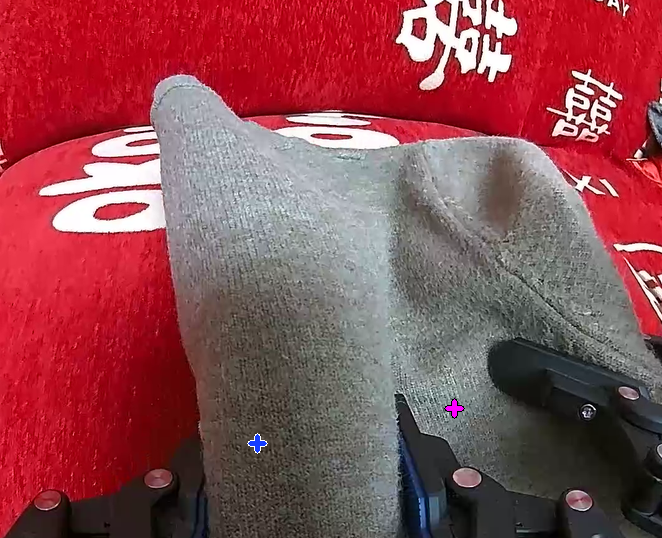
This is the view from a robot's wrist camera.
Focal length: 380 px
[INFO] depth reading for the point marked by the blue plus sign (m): 0.077
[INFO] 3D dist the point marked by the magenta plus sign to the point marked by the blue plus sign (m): 0.069
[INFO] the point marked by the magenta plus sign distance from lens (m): 0.115
